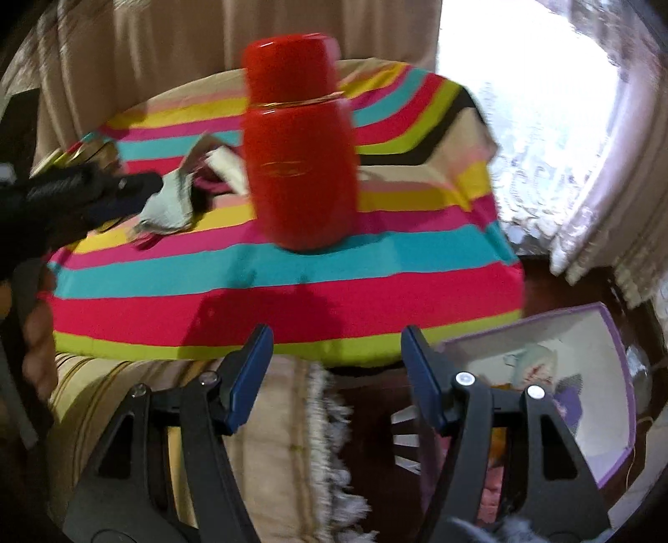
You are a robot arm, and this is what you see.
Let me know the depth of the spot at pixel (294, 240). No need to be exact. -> ~28cm
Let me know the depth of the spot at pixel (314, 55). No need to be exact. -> ~16cm
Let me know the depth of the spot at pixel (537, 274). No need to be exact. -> ~97cm
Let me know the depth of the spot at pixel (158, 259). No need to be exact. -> ~30cm
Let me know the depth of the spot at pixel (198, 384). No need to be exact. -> ~7cm
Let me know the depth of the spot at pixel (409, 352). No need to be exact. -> ~10cm
